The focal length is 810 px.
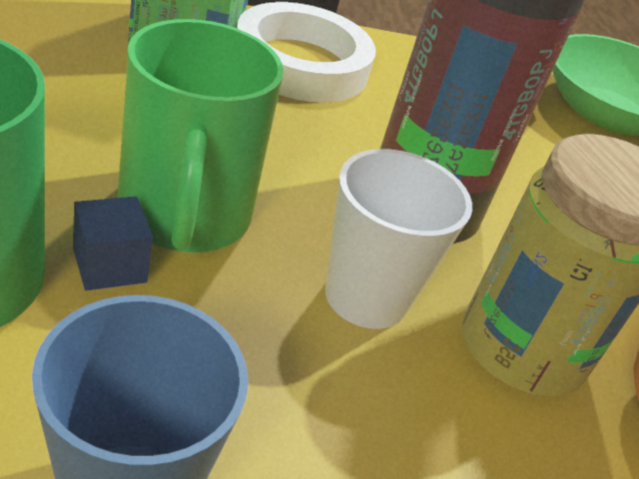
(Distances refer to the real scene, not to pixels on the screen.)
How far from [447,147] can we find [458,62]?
0.164ft

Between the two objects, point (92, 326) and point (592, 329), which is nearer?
point (92, 326)

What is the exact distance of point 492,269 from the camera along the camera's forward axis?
1.331 ft

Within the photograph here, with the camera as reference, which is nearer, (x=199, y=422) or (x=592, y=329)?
(x=199, y=422)

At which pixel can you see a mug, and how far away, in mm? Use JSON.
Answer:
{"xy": [198, 124], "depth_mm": 384}

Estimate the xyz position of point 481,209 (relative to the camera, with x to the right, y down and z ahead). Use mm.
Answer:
(97, -18, 490)

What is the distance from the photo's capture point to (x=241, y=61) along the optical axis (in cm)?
44.3

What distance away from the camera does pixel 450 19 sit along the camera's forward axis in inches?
16.35

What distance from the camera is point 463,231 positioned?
0.495 m

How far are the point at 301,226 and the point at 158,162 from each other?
107mm

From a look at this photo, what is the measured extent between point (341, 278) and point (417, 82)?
11.9cm

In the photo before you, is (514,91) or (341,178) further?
(514,91)

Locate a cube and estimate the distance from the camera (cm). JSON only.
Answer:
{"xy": [111, 242], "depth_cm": 38.9}

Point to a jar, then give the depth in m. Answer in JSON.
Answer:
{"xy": [575, 262], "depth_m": 0.359}

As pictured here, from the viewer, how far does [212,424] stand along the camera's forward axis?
30.5 centimetres

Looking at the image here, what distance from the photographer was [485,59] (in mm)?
415

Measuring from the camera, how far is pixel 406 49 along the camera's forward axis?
2.240ft

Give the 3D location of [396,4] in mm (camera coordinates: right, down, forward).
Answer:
(237, -723, 2502)

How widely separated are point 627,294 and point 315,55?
35.1 cm

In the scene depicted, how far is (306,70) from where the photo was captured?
57.0 cm
